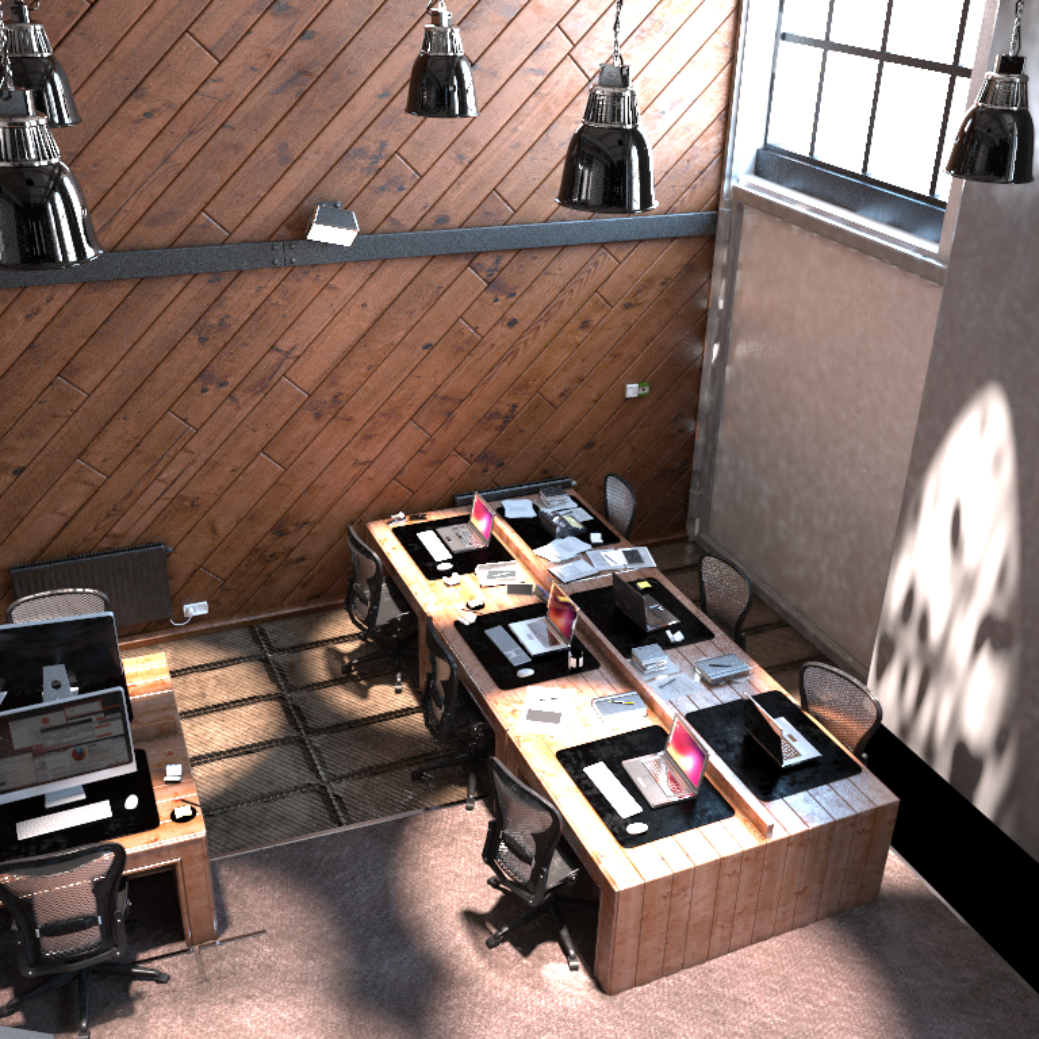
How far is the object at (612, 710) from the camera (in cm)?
706.2
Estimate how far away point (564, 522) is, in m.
9.02
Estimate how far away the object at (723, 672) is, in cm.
752.3
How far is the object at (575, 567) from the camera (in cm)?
853.7
